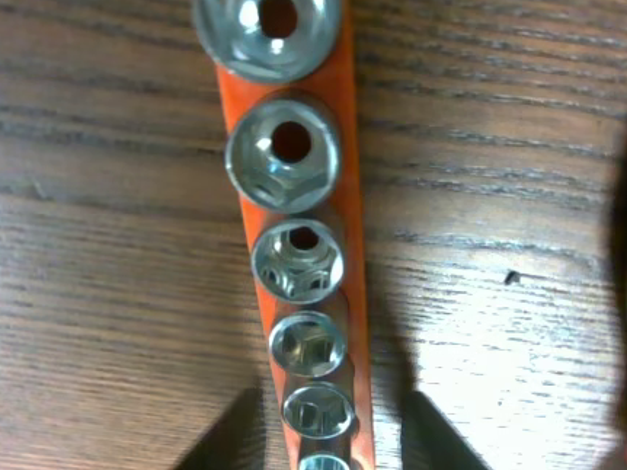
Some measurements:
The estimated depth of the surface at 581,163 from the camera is 78 millimeters.
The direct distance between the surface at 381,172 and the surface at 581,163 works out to 34 millimeters.
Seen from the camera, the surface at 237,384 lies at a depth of 98 millimeters.
